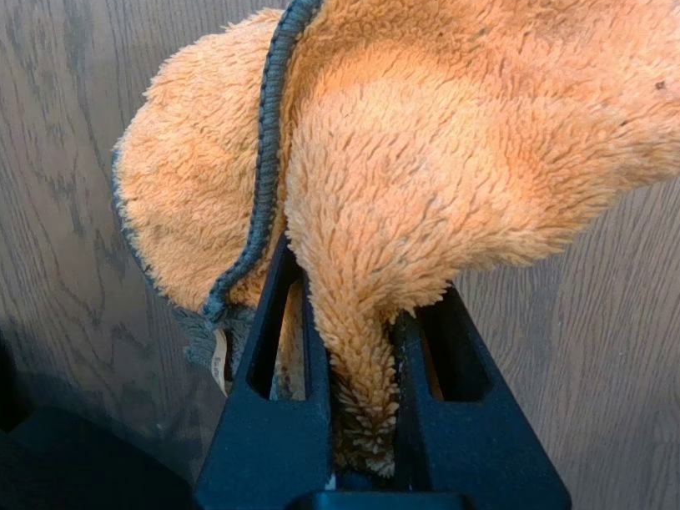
[INFO] measured depth of the surface at (243, 54): 12.1 cm.
[INFO] estimated 3D distance, the surface at (489, 295) to the surface at (182, 367): 30.5 cm.
[INFO] distance between the surface at (226, 197) and the surface at (98, 376): 47.5 cm.
[INFO] the surface at (169, 220) distance to camera: 12.8 cm.
[INFO] true distance the surface at (169, 220) to the surface at (243, 54): 4.3 cm.
[INFO] camera range to the surface at (489, 295): 51.5 cm.
[INFO] distance camera to the surface at (226, 197): 12.3 cm.
